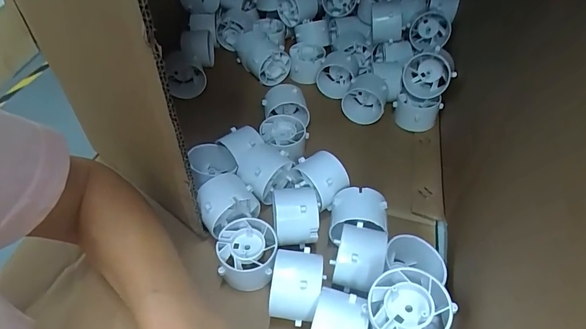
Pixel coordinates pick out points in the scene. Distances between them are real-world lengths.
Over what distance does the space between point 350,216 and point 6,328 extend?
23.5 centimetres

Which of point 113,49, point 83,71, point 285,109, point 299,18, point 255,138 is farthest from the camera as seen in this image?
point 299,18

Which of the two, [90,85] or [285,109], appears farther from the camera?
[285,109]

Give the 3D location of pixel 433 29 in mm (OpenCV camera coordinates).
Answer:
(177, -170, 461)

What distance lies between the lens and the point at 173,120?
22.9 centimetres

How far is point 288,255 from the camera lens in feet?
0.925

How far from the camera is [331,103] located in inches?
19.32

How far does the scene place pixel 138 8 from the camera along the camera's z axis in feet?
0.590

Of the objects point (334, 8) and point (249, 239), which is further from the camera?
point (334, 8)

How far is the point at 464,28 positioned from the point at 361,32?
4.82 inches

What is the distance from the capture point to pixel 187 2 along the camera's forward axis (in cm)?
54.6

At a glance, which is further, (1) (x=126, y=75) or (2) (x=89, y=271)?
(2) (x=89, y=271)

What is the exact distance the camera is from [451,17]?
45.5cm

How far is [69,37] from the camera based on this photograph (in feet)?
0.859

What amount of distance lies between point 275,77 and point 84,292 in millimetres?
320

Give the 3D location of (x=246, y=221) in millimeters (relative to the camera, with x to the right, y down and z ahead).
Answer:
(-38, 48, 306)

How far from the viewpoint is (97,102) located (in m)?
0.309

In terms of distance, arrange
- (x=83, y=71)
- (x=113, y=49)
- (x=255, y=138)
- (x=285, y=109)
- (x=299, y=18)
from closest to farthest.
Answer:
(x=113, y=49)
(x=83, y=71)
(x=255, y=138)
(x=285, y=109)
(x=299, y=18)

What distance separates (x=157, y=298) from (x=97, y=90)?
0.178m

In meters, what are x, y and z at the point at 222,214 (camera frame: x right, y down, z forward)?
(-0.059, 0.042, 0.305)

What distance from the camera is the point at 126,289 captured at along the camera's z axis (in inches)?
8.97

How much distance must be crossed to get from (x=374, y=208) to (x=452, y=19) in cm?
29.8

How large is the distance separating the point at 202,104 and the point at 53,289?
0.256m
